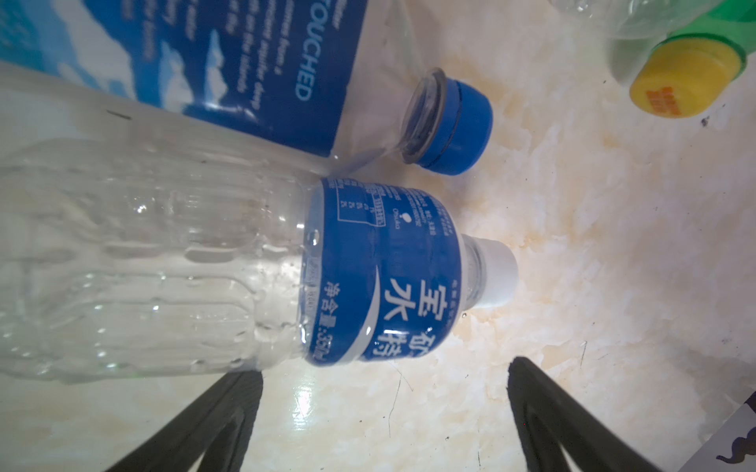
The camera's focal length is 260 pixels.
In this gripper-camera view, which is farther from the fingertips: the blue-capped bottle @ x=303, y=84 or the yellow cap @ x=691, y=67? Answer: yellow cap
In camera depth, does carrying the yellow cap @ x=691, y=67 to the blue label @ x=245, y=64 take it farther from the lens or closer to the lens? Answer: closer
To withdraw sideways from the blue label @ x=245, y=64, should the gripper move to the left or to the right? Answer: right
